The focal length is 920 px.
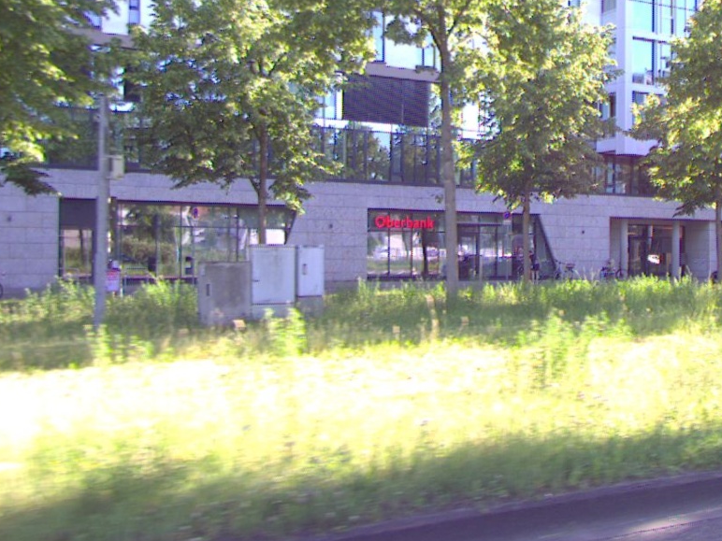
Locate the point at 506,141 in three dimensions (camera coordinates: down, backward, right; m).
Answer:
(-4.54, -33.09, 5.34)

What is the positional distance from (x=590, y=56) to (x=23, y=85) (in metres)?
21.9

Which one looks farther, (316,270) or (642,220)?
(642,220)

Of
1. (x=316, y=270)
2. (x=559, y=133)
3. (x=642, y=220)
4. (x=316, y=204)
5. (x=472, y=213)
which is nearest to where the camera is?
(x=316, y=270)

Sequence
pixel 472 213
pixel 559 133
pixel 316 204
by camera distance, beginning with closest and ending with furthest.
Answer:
pixel 559 133 → pixel 316 204 → pixel 472 213

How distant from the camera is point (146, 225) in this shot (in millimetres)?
45631

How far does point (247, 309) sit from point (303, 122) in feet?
49.3

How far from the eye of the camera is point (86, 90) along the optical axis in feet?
57.1

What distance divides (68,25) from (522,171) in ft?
69.2

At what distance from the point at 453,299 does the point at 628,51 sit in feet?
120

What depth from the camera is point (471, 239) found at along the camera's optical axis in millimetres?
48188

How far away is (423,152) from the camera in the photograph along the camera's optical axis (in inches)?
1842

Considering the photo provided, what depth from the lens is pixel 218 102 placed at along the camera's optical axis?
2772cm

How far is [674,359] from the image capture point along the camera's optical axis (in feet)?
31.0

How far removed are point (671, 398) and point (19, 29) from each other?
11669 mm

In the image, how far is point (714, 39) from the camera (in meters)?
21.6

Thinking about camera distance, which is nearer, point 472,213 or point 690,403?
point 690,403

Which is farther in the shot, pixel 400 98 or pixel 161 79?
pixel 400 98

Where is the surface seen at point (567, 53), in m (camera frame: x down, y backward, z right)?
(-7.86, -33.93, 7.79)

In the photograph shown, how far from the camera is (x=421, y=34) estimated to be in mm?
18909

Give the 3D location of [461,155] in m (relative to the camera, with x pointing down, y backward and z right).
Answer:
(-4.40, -36.25, 4.02)

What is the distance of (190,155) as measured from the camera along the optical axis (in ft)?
88.9

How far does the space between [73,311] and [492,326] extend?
22.3 ft
